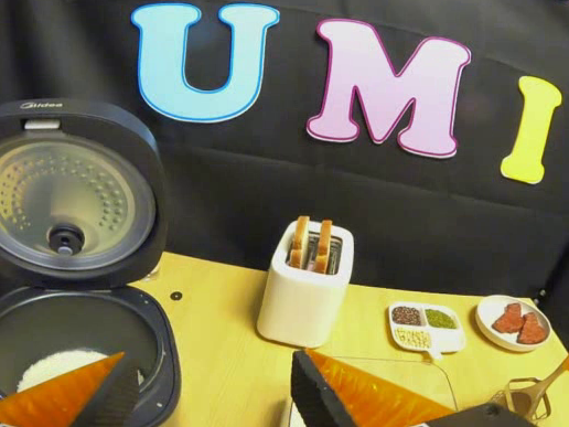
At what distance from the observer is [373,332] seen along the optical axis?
61.3 cm

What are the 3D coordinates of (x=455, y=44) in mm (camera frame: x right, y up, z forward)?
(389, 390, 610)

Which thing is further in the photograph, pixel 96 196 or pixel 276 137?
pixel 276 137

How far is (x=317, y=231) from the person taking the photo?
0.604m

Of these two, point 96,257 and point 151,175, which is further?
point 96,257

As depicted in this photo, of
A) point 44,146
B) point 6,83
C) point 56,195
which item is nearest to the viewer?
point 44,146

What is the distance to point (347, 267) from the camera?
1.746 ft

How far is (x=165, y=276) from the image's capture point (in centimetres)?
69.9

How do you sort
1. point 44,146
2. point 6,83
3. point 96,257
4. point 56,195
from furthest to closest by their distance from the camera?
point 6,83 → point 96,257 → point 56,195 → point 44,146

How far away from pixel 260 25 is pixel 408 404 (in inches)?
29.39

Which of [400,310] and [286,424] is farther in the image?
[400,310]

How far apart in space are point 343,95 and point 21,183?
0.611 metres

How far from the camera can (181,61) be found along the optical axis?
2.206 ft

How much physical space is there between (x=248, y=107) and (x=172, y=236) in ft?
1.272

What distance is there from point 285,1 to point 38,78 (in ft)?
2.067

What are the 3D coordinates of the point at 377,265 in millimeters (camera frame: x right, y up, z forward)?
(226, -139, 818)

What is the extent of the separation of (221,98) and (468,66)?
1.817 feet

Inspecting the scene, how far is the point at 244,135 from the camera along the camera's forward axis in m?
0.726

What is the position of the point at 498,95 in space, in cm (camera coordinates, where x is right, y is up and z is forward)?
(50.4, 28.5, 65.3)

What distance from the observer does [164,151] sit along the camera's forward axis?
29.28 inches

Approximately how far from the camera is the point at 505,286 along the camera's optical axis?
32.45 inches

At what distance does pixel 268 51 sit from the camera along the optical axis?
2.165ft

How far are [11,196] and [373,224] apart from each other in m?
0.695
